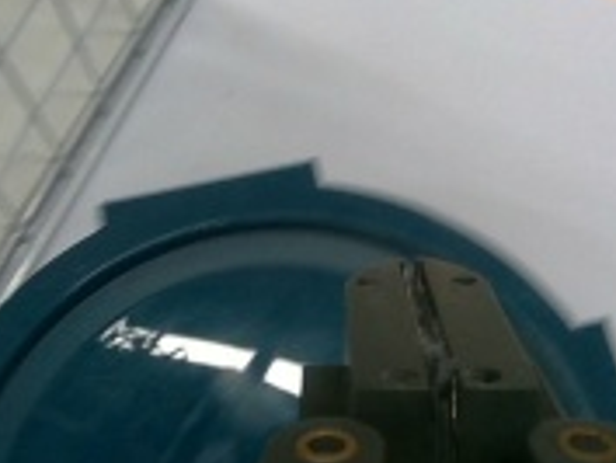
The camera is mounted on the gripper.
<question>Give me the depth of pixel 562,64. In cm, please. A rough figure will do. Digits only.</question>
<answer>26</answer>
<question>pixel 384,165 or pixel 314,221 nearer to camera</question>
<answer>pixel 314,221</answer>
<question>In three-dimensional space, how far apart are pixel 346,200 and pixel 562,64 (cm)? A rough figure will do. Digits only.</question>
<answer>14</answer>
